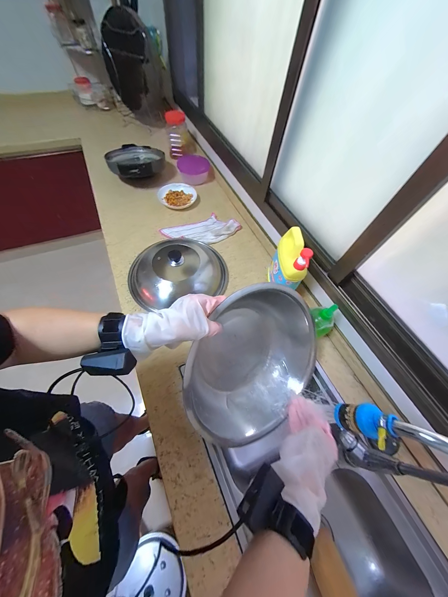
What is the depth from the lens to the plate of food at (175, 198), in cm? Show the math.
Edges: (157, 196), (197, 196)
Physical size across the view ≈ 18.6 cm
Apparent size = 197 - 157 = 40 px
Focal length ≈ 200 px
Depth = focal length × physical size / apparent size = 200 × 18.6 / 40 = 93.0 cm
